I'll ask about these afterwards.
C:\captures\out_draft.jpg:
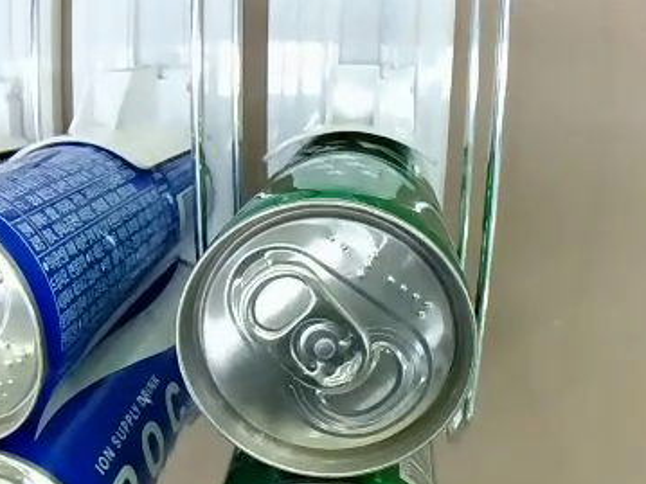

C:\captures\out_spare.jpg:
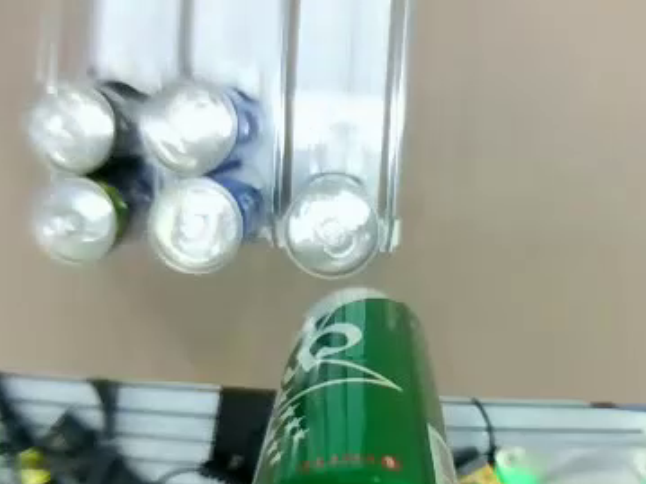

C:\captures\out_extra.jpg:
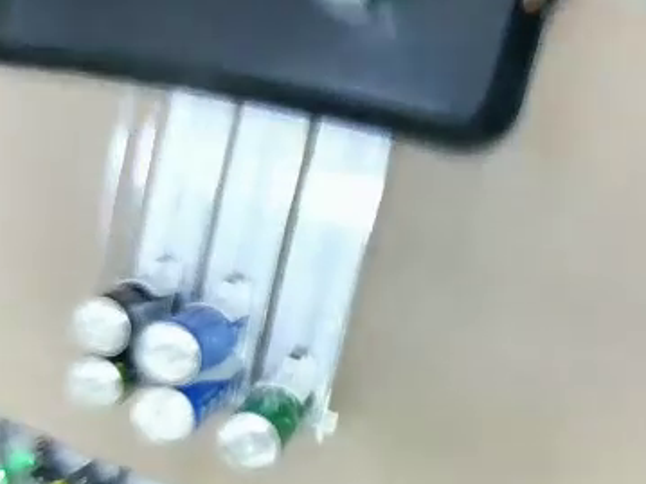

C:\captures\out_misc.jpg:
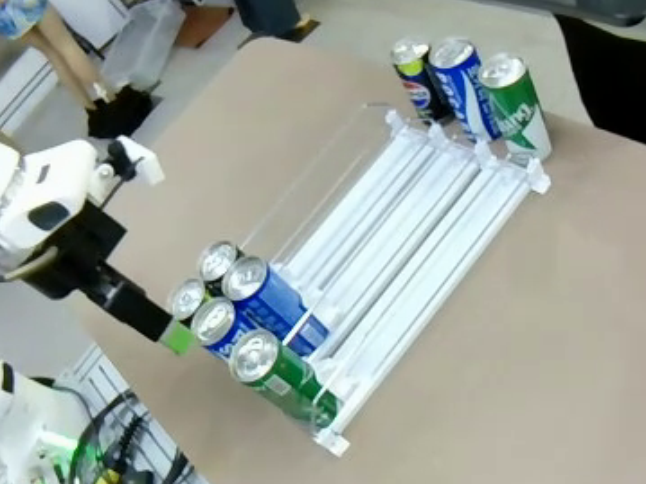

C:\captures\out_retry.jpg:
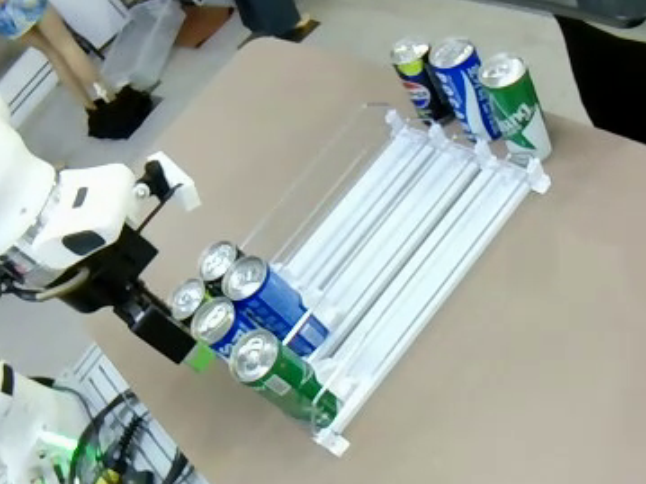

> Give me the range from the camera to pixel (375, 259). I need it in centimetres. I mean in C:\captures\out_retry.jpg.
75.4
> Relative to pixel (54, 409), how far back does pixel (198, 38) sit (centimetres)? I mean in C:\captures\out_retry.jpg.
233.3
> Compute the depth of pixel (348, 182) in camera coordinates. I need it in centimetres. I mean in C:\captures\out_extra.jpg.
59.2
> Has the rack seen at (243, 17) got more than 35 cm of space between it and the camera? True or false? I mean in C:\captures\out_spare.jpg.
true
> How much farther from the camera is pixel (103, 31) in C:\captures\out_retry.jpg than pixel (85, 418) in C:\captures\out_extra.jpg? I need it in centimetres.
329.1
